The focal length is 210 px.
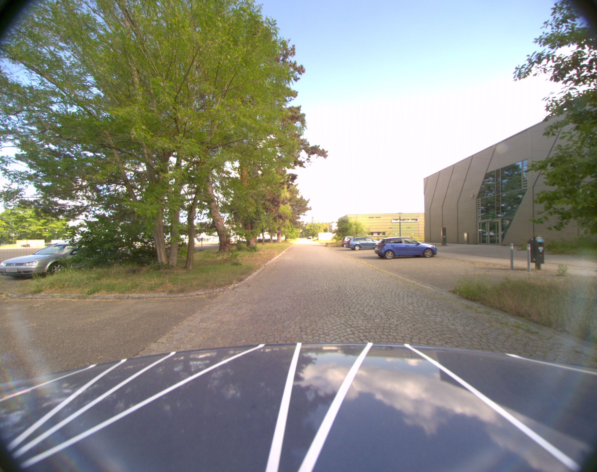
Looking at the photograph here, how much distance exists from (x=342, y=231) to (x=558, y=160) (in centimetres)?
3210

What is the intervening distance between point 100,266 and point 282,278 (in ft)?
25.1

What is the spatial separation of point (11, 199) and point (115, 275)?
3.99 meters

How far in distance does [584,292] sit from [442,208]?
2669 centimetres

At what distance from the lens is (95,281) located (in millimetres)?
6799

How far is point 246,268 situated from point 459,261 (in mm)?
12437

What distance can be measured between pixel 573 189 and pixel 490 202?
5070cm

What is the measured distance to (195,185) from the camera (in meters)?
6.75

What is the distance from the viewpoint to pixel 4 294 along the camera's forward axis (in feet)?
22.8

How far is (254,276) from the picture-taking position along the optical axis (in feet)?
29.9

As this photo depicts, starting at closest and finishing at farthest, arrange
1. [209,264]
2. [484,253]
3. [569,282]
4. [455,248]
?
1. [569,282]
2. [209,264]
3. [484,253]
4. [455,248]

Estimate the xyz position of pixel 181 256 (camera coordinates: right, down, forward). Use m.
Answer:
(-8.86, 1.35, 15.73)

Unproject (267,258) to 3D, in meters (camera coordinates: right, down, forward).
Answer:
(-2.28, 1.41, 15.10)

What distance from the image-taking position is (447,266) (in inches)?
438

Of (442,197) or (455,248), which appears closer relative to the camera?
(455,248)

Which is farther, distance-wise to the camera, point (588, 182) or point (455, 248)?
point (455, 248)

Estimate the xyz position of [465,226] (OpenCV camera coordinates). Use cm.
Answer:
(1941, -140, 2452)

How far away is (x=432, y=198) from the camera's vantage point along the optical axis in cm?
3055

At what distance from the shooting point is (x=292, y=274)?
9.66 metres

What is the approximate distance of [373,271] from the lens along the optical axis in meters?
10.4

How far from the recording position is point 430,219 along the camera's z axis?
3089 centimetres

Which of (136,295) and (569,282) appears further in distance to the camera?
(569,282)

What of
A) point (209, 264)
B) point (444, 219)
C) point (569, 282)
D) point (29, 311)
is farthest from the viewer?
point (444, 219)
